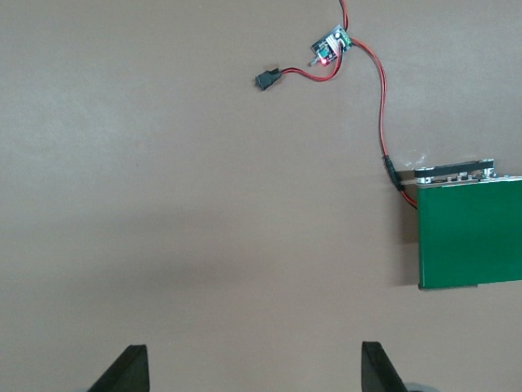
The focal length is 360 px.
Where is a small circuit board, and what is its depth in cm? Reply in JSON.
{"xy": [336, 42], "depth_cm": 51.3}
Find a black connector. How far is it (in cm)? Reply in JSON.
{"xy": [265, 79], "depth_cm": 52.4}
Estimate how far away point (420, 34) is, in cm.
51.7
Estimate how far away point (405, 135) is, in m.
0.547
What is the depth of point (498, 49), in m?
0.519
